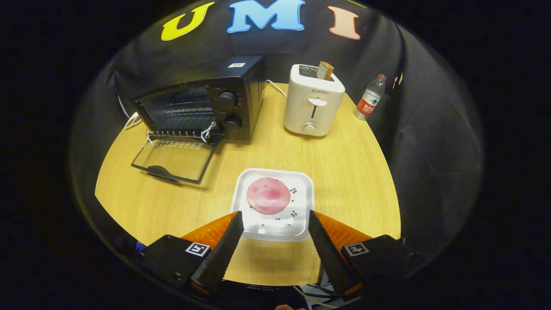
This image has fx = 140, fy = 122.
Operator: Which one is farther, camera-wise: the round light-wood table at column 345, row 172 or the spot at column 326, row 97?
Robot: The round light-wood table at column 345, row 172
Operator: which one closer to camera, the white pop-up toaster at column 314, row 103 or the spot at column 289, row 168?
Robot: The white pop-up toaster at column 314, row 103
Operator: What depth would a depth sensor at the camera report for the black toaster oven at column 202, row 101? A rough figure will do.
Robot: Approximately 13 inches
